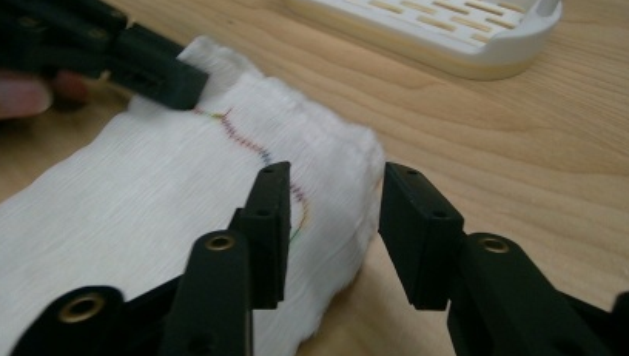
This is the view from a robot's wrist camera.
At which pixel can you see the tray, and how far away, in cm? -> (x=437, y=30), 18.1 cm
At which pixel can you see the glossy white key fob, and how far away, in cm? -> Not in view
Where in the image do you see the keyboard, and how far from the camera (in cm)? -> Not visible
